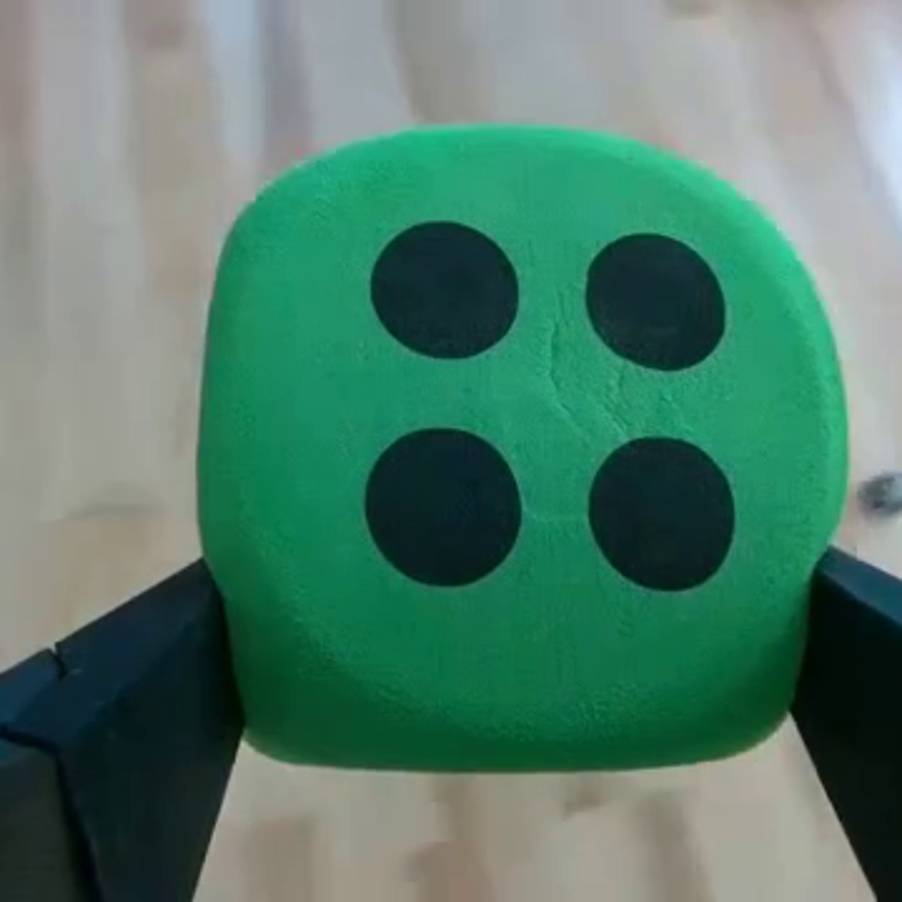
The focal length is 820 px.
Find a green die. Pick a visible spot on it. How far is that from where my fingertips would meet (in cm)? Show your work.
Where the fingertips would meet: pixel (531, 583), depth ~ 10.9 cm
Green die: pixel (524, 409), depth ~ 9.2 cm
Ahead = object depth - fingertip depth = 9.2 - 10.9 = -1.7 cm
Right of the fingertips ~ -0.2 cm
Down from the fingertips ~ -2.2 cm
Total distance = sqrt(ahead**2 + right**2 + down**2) = sqrt((-1.7)**2 + (-0.2)**2 + (-2.2)**2) = 2.8 cm
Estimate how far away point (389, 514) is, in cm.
8.9
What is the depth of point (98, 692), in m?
0.07
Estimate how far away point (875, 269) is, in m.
0.38
